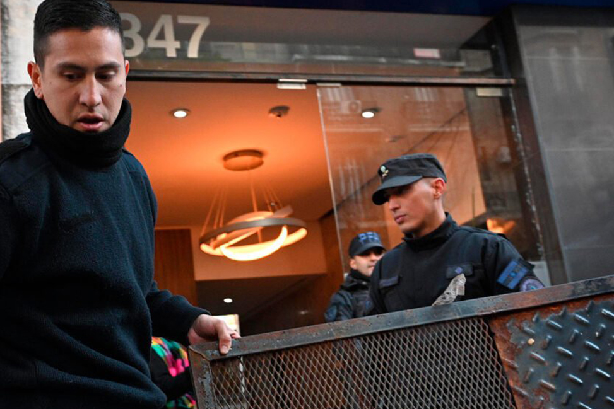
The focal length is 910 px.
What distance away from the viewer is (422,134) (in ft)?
24.0

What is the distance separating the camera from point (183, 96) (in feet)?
24.6

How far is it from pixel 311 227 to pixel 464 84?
5.67m

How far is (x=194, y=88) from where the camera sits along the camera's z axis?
23.9ft

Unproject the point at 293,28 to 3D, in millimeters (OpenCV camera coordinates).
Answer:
(-105, -1390, 7101)

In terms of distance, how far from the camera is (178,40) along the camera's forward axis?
21.9 ft

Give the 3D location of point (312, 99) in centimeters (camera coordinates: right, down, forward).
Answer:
(5, -91, 780)

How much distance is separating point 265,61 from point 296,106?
3.70 feet

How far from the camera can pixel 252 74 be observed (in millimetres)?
6888

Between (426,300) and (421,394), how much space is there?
1.80 metres

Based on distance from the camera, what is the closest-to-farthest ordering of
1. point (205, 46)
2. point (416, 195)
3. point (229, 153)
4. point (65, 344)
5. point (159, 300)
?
1. point (65, 344)
2. point (159, 300)
3. point (416, 195)
4. point (205, 46)
5. point (229, 153)

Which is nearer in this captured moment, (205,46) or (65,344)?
(65,344)

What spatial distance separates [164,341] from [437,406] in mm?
1904

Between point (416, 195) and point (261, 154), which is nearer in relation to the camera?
point (416, 195)

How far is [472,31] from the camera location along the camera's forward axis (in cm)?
769

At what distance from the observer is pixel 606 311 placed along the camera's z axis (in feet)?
7.00

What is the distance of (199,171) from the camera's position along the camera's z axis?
10017mm

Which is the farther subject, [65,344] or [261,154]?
[261,154]

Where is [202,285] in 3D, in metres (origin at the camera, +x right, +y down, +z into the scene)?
(-1.53, 1.18, 13.28)

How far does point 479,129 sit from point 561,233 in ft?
3.63

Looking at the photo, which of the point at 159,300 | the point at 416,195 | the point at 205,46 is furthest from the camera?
the point at 205,46

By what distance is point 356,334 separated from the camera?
206 cm

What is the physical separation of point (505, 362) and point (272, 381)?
534 mm
